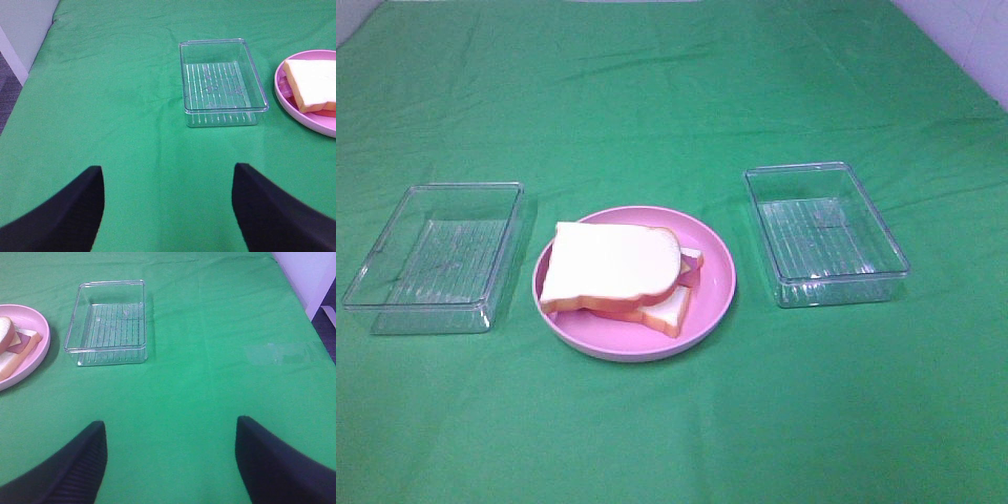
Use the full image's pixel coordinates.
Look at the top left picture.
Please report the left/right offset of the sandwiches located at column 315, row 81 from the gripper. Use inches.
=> Measured sideways from the fingers, the position of the sandwiches located at column 315, row 81 is 9.9 in right.
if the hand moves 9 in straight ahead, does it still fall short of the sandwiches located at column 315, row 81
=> Yes
